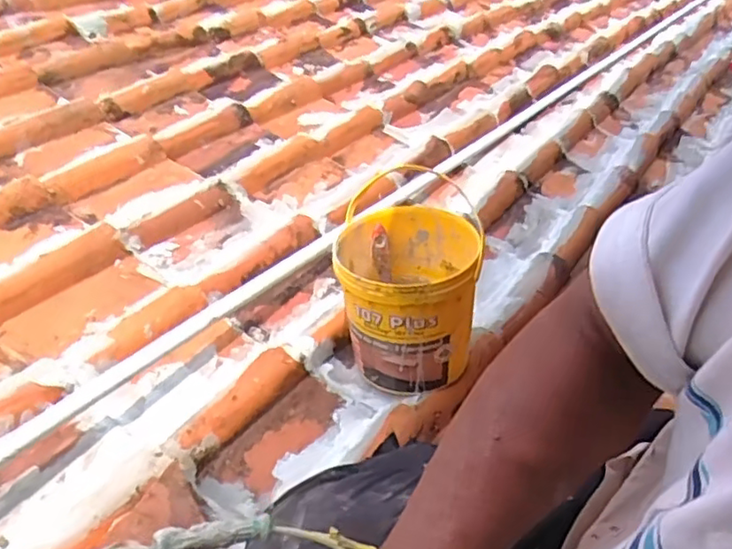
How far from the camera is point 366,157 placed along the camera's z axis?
1.382 m

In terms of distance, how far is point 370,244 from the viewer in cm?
87.7

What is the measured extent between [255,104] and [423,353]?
0.880 m

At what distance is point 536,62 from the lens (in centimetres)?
206.5

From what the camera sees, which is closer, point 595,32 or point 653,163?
point 653,163

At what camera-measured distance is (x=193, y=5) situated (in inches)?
70.22

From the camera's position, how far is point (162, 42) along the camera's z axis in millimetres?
1538

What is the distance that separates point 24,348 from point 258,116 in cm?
80.6

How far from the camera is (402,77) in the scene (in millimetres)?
1707

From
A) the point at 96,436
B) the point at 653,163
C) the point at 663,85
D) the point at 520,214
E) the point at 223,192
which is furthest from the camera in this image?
the point at 663,85

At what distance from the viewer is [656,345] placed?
0.290 metres

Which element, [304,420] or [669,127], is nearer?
[304,420]

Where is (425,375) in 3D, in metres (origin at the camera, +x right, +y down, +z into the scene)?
(0.078, 0.132, 0.826)

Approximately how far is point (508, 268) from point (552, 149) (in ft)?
1.673

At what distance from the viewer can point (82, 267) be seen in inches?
37.36

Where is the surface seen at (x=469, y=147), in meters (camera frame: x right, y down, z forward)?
(0.238, -0.291, 1.437)

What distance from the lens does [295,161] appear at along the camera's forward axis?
1264 mm

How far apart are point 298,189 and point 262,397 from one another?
1.724 ft

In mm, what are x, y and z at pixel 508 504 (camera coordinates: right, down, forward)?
(80, 129, 351)

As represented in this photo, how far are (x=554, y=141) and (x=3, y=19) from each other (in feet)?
4.312

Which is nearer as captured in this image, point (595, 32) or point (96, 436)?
point (96, 436)

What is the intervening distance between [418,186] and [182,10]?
96.3 cm

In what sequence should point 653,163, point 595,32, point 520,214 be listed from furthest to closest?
point 595,32, point 653,163, point 520,214
